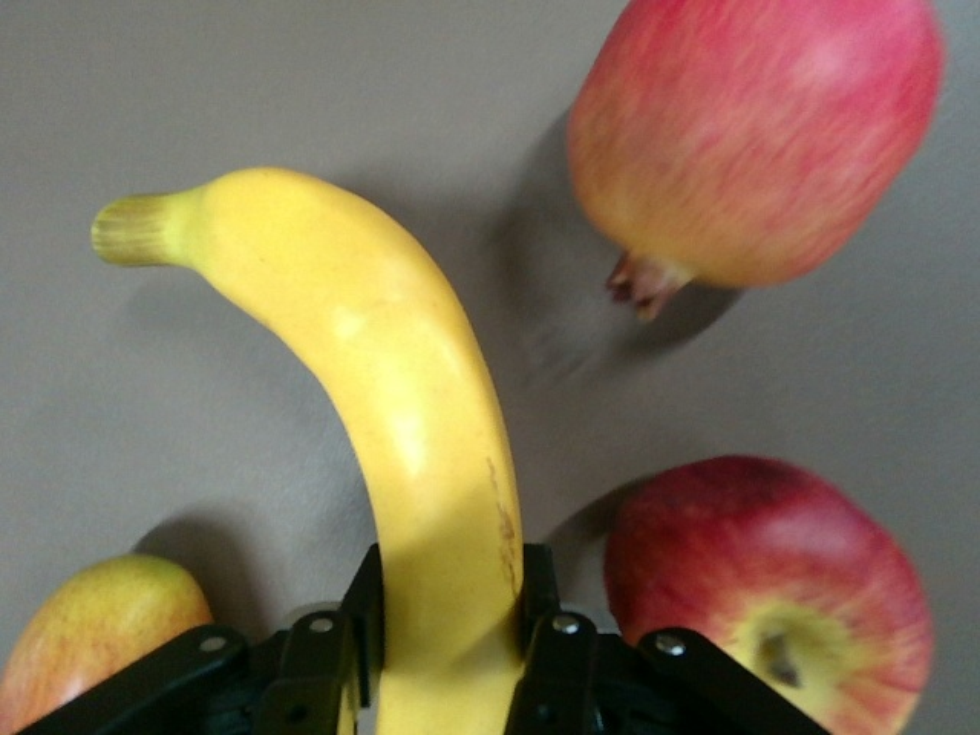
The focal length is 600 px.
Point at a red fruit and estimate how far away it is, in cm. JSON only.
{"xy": [740, 130], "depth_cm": 10.9}
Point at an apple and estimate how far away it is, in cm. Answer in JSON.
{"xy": [740, 550], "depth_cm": 12.3}
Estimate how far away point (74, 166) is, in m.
0.193
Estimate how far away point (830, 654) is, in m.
0.122
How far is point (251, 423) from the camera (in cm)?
19.5
